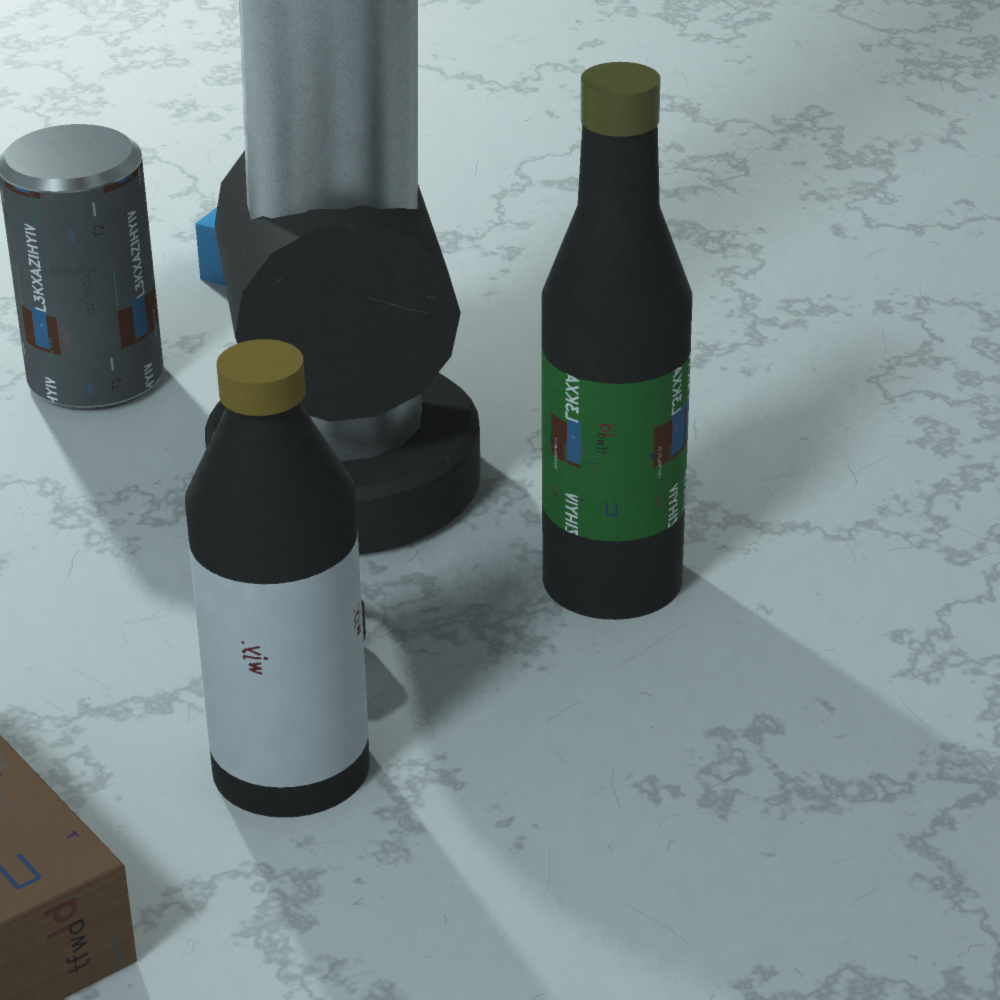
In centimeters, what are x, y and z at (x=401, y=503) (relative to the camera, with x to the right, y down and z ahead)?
(-4.2, 0.2, 105.4)

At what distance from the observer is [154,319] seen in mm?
1167

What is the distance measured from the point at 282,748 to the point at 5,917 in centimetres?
13.2

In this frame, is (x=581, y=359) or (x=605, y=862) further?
(x=581, y=359)

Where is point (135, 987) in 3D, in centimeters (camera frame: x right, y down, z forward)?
(-12.6, 16.9, 85.1)

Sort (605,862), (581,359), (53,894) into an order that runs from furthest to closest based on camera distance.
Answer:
(581,359) > (605,862) > (53,894)

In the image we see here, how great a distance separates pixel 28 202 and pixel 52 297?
4.8 centimetres

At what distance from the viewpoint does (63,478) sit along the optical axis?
3.675 ft

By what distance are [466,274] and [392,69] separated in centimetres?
30.6

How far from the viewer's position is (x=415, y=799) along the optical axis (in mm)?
932

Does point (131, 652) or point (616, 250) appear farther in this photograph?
point (131, 652)

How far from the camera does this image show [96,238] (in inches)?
43.95

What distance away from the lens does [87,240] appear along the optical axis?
1.115 metres

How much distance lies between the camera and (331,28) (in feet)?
3.131

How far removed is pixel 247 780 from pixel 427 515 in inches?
7.43

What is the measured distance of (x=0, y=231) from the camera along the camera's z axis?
1.323 m

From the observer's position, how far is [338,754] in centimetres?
91.7
